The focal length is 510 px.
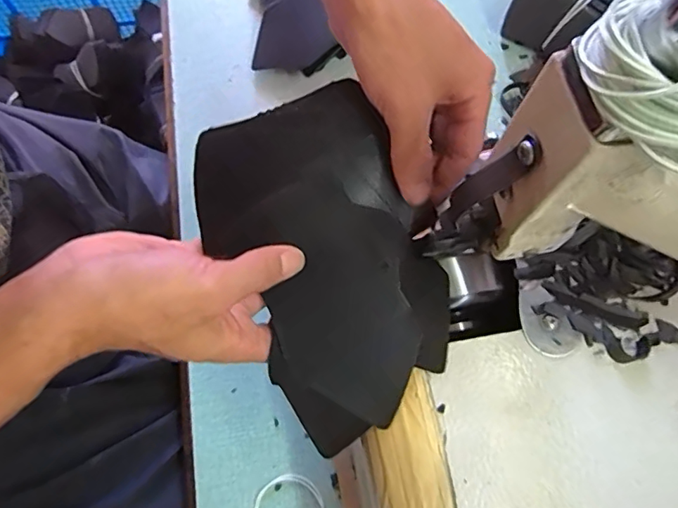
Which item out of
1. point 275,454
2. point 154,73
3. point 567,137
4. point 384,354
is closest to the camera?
point 567,137

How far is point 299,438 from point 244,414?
0.164 feet

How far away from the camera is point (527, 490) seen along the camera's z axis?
10.99 inches

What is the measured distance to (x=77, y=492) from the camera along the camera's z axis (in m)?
0.39

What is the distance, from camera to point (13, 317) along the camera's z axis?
0.741ft

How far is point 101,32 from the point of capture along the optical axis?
102.4 centimetres

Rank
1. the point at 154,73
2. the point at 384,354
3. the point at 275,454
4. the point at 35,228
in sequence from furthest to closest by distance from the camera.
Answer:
1. the point at 154,73
2. the point at 275,454
3. the point at 35,228
4. the point at 384,354

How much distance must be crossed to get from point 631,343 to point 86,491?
403 mm

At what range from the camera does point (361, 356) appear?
0.945 ft

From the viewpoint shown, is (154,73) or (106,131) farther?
(154,73)

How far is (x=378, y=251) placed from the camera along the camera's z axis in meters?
0.30

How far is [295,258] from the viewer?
28.7cm

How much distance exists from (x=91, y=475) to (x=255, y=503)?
13.1 cm

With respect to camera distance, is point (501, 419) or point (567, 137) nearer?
point (567, 137)

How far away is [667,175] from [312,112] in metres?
0.18

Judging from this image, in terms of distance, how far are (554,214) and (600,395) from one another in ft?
0.45

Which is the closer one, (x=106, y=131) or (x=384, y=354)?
(x=384, y=354)

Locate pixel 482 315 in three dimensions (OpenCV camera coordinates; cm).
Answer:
(9.0, 3.8, 32.1)

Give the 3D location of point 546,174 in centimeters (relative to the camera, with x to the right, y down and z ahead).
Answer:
(8.1, -3.1, 20.2)

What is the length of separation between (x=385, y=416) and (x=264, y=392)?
0.17m

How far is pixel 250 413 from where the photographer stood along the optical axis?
0.42 m

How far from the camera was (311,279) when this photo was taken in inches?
11.51

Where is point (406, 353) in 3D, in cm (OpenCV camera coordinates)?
(3.8, 5.6, 28.9)
